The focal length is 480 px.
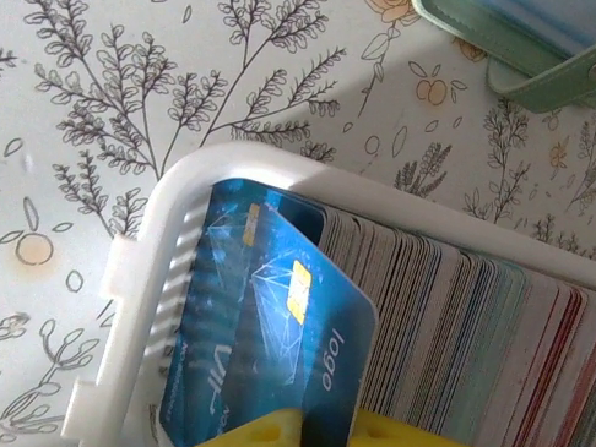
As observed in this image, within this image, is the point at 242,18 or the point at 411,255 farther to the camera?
the point at 242,18

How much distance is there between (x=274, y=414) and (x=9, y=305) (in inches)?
3.61

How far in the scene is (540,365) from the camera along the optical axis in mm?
145

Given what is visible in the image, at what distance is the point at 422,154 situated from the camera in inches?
7.01

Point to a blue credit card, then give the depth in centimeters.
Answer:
(276,323), 9.8 centimeters

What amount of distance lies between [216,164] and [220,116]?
0.044 meters

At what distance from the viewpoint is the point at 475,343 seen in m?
0.130

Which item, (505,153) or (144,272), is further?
(505,153)

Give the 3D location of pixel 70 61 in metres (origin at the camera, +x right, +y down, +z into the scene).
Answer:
(-0.059, -0.042, 0.128)

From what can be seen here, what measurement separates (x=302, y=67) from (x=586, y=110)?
0.138 metres

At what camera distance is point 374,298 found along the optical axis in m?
0.112

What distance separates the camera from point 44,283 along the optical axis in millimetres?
136

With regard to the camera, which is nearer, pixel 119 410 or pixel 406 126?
pixel 119 410

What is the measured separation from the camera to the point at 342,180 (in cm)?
12.0

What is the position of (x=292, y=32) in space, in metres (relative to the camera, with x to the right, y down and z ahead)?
(-0.002, -0.058, 0.149)

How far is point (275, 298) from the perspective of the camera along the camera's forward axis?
0.328ft

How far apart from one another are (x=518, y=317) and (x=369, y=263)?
57mm

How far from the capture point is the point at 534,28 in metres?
0.171
